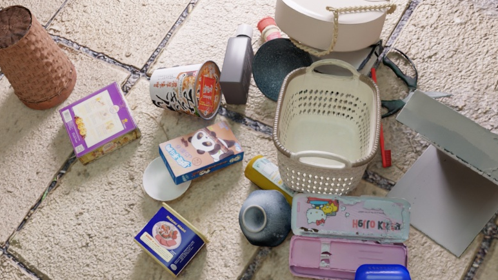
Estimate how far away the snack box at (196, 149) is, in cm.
118.9
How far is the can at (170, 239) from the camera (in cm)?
112.3
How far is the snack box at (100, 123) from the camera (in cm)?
130.1
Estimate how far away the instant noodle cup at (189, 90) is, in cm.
125.2
